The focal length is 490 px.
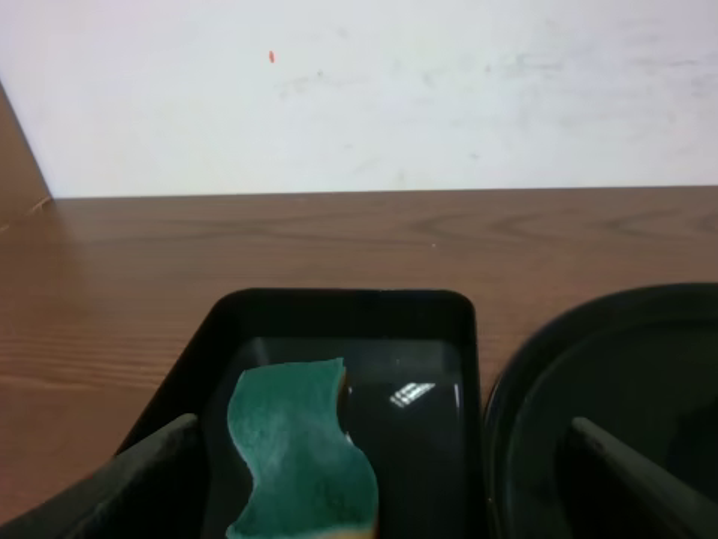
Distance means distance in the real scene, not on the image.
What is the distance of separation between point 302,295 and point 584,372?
205 mm

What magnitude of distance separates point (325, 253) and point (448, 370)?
209mm

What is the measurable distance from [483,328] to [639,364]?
4.34 inches

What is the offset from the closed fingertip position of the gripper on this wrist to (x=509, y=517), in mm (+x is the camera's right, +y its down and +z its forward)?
(71, 89, 141)

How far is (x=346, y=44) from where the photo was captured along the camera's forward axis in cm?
53.1

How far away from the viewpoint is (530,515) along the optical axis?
0.779 feet

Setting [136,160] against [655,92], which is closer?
[655,92]

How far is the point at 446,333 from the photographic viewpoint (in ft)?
1.181

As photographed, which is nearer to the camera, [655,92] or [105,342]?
[105,342]

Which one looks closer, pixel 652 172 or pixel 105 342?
pixel 105 342

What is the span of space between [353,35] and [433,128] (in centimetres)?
13.4

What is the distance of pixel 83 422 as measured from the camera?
1.092 ft

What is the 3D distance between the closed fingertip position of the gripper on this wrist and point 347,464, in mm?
167

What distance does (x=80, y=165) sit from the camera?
675 mm

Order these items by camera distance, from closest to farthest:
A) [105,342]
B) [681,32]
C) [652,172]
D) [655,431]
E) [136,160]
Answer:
1. [655,431]
2. [105,342]
3. [681,32]
4. [652,172]
5. [136,160]

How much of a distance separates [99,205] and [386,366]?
0.517 meters

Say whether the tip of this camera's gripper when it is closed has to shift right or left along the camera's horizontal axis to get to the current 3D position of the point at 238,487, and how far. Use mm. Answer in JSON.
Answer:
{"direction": "left", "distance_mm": 72}

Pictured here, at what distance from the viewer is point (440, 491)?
25.9 cm

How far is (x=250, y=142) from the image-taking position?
615 millimetres

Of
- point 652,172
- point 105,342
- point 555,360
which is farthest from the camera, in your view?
point 652,172

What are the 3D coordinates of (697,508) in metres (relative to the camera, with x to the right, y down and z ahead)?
(0.043, 0.031, 0.059)

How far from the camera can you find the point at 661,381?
306 millimetres

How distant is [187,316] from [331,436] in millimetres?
216

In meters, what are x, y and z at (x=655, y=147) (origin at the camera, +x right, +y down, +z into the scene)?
(0.347, -0.143, 0.547)

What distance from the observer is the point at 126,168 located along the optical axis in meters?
0.666

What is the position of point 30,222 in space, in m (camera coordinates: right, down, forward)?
(-0.422, -0.061, 0.642)

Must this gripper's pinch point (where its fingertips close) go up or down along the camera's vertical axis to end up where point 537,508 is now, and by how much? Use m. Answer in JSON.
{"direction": "down", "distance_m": 0.087}
